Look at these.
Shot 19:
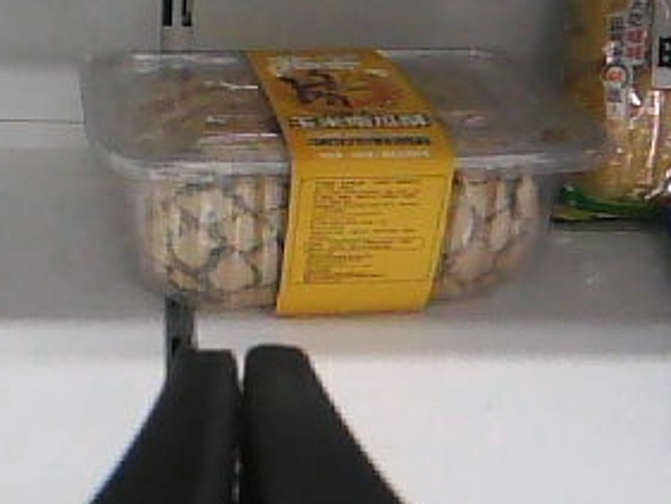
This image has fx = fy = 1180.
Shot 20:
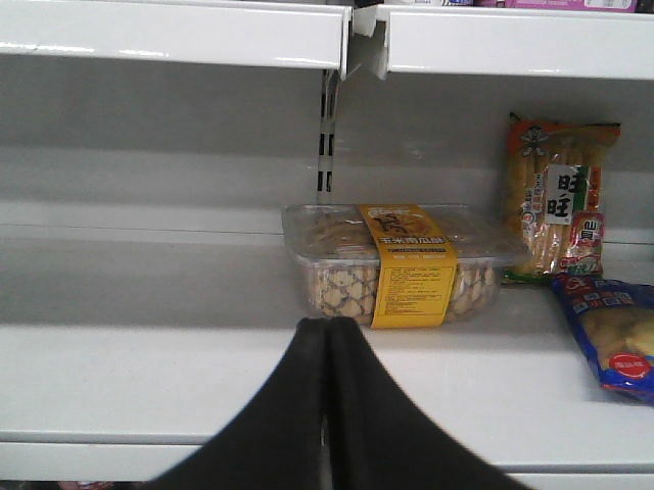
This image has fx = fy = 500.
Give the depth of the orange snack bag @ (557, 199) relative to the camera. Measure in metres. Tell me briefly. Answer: Roughly 0.607 m from the viewpoint.
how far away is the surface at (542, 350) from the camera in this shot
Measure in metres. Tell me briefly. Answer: Approximately 0.498 m.
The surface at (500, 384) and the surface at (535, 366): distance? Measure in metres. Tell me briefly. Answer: Just about 0.048 m.
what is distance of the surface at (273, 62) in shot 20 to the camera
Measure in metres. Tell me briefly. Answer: Roughly 0.269 m from the viewpoint.
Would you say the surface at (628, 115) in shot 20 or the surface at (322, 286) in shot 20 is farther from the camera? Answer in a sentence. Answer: I'd go with the surface at (628, 115) in shot 20.
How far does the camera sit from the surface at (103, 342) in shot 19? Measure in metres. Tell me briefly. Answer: Depth: 0.530 m.
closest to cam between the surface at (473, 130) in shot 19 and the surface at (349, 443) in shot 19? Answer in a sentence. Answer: It's the surface at (349, 443) in shot 19.
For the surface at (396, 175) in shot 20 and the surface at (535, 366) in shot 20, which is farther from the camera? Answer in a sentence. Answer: It would be the surface at (396, 175) in shot 20.
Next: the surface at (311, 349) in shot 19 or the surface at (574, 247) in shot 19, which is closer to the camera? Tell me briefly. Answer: Going with the surface at (311, 349) in shot 19.
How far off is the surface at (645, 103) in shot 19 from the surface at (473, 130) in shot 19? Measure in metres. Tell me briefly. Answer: About 0.151 m.
